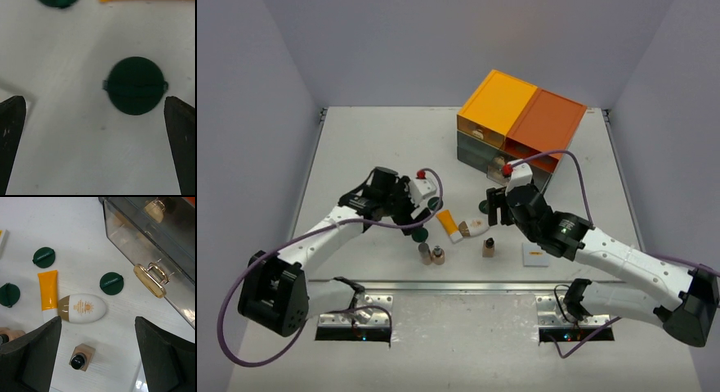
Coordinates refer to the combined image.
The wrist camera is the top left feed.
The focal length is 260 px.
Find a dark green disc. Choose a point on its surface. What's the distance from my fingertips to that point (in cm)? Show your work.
Where the fingertips would meet: at (93, 103), depth ≈ 14.9 cm
Dark green disc: at (136, 85), depth ≈ 23.3 cm
Ahead = object depth - fingertip depth = 23.3 - 14.9 = 8.4 cm
Right of the fingertips ≈ 3.5 cm
Down from the fingertips ≈ -0.6 cm
Distance = √(ahead² + right² + down²) = √(8.4² + 3.5² + (-0.6)²) = 9.1 cm
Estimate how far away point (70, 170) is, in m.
0.25
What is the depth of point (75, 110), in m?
0.24
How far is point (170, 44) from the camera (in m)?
0.23
